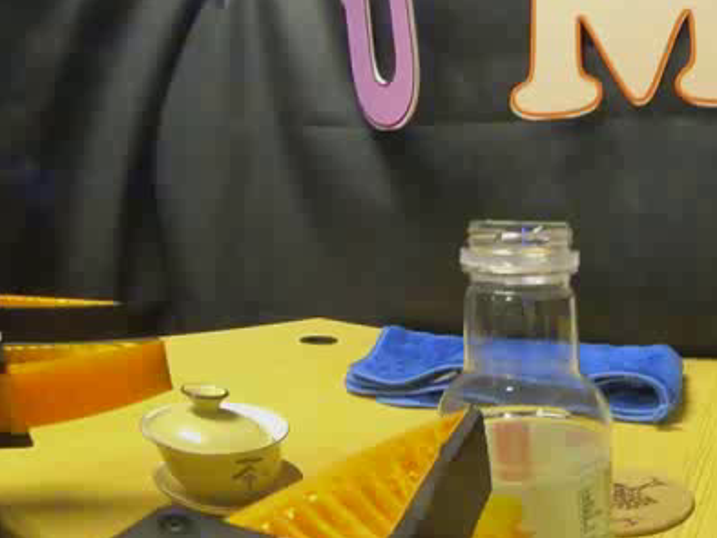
I want to know how far point [249, 92] is from the camera. -> 1103 mm.
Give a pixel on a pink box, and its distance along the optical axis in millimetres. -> The camera can't see the pink box from here.
depth of point [688, 163] -> 589 mm.
Let me know whether the coaster seen at [648, 502] is farther from the camera than 600 mm. -> Nope.
Report the depth value at the bottle. -> 167 mm.
What's the camera depth reading for the teacup? -> 318 mm.
